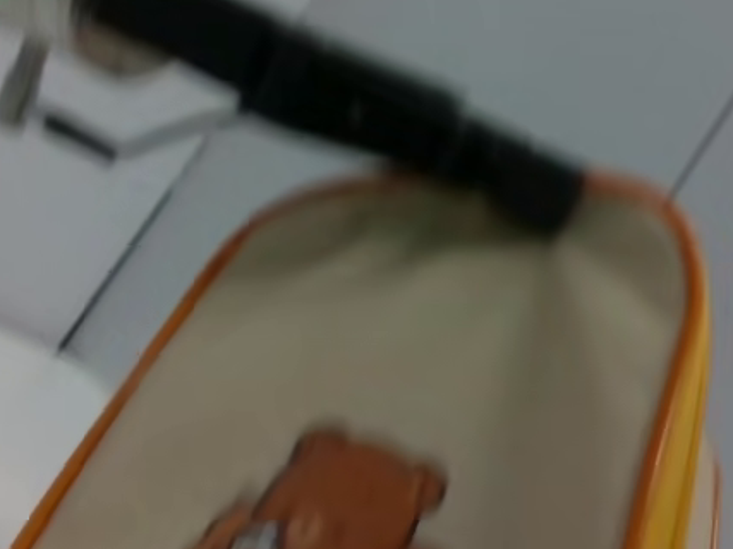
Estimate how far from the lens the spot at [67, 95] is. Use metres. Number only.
0.848
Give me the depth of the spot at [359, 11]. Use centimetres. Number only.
89.4
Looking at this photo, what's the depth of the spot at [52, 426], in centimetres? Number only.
66.9
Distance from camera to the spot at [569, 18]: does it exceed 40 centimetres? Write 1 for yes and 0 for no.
1
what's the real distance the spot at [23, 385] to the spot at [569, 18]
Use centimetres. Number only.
46.8
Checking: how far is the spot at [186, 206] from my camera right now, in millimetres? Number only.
924
